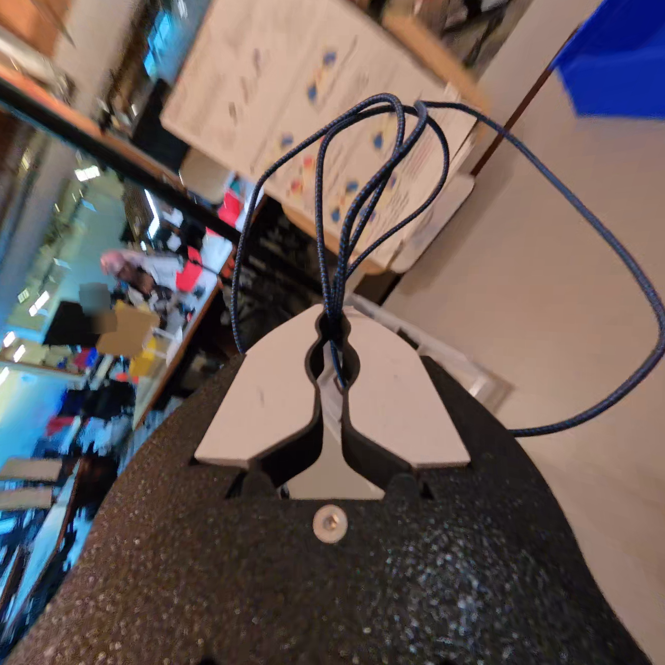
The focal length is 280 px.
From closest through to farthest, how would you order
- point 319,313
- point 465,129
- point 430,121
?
1. point 319,313
2. point 430,121
3. point 465,129

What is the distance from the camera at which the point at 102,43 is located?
15.183 feet

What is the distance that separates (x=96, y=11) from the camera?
4430 mm

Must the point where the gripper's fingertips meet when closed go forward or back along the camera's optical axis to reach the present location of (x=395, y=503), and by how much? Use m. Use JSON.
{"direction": "back", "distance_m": 0.090}

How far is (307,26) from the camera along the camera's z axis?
1.383 ft

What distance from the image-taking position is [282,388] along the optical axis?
0.267ft

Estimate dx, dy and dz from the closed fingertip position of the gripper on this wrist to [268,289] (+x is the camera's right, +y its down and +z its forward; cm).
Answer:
(-58.8, -38.4, 242.8)

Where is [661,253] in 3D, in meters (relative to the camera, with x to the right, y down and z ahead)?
(0.386, -0.093, 0.328)

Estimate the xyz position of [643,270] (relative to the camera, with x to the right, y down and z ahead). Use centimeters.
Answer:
(37.1, -7.4, 33.3)

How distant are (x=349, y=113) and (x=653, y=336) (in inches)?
15.81

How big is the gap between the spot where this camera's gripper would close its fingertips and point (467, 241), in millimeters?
481

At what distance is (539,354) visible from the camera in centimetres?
37.9

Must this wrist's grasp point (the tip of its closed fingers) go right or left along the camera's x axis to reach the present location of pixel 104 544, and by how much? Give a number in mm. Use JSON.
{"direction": "left", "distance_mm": 40}

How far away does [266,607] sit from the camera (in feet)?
0.132

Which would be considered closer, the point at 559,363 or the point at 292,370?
the point at 292,370

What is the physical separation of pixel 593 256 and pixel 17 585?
4609 millimetres

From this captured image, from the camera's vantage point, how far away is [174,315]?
2145 millimetres

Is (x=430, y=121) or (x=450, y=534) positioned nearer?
(x=450, y=534)

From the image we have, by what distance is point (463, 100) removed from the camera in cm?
45.2

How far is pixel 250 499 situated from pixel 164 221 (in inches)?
64.26

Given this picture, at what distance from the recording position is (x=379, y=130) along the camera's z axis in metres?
0.455

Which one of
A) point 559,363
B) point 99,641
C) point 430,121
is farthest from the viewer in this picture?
point 559,363

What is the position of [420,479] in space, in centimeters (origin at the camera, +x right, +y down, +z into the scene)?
(1.9, 3.2, 6.0)

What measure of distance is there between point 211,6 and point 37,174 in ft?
22.827

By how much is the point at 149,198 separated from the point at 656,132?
1.666 m

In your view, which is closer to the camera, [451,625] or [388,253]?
[451,625]

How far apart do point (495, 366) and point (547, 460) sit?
131 mm
